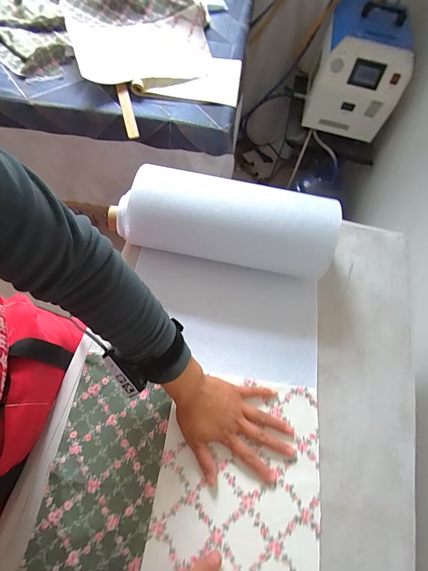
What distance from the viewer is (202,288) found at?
1.770 ft

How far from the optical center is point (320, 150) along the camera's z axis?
1276mm

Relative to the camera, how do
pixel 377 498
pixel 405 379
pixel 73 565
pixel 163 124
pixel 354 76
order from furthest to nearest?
pixel 354 76 → pixel 163 124 → pixel 405 379 → pixel 377 498 → pixel 73 565

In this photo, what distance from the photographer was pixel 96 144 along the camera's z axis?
2.781ft

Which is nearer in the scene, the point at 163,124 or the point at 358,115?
the point at 163,124

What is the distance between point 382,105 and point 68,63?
103.5 centimetres

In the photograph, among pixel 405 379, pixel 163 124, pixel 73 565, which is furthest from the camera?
pixel 163 124

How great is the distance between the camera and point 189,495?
394mm

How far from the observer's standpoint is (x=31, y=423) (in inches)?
14.43

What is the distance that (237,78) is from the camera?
2.949 feet

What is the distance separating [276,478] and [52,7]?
4.509 ft

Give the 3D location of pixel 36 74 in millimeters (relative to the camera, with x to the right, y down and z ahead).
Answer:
(-481, -572, 795)

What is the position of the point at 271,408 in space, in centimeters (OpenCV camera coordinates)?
(8.2, 18.0, 44.7)

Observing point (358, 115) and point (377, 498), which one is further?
point (358, 115)

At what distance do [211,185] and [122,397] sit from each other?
353 mm

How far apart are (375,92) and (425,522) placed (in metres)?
1.28

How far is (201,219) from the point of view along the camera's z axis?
0.47 metres

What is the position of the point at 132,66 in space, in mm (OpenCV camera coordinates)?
(-257, -683, 932)

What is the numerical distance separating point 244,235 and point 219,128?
16.89 inches

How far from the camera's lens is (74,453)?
1.312ft

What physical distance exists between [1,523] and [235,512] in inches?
11.49

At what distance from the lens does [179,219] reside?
480 mm

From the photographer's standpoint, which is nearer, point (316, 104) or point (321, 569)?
point (321, 569)
